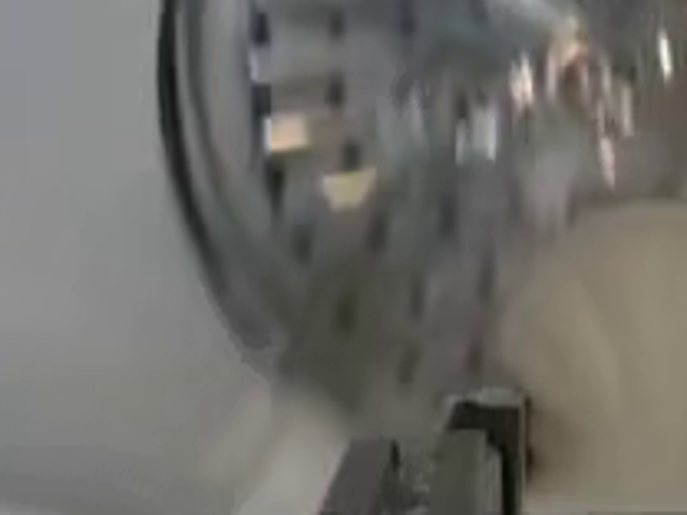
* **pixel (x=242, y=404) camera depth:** 510 mm
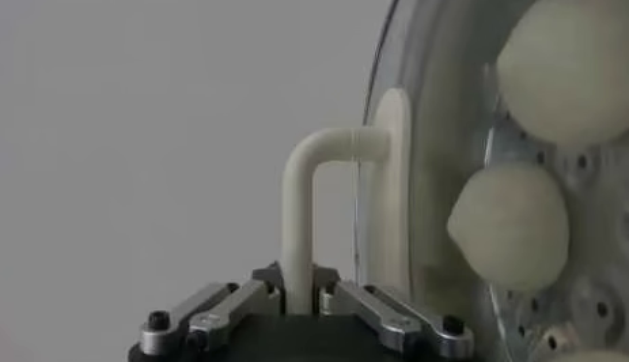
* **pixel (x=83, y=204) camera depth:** 502 mm
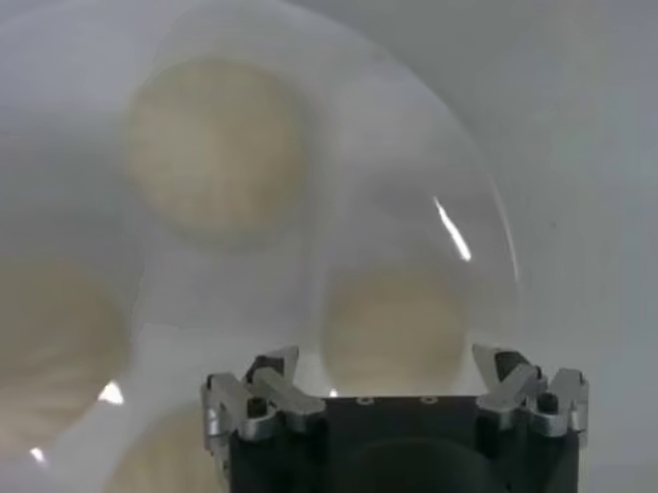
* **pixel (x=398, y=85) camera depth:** 235 mm
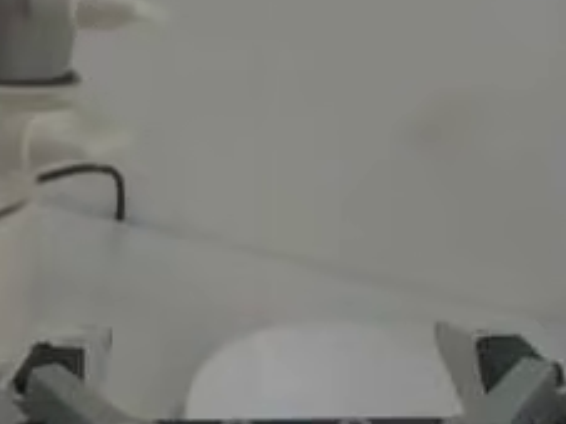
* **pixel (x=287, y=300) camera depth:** 609 mm
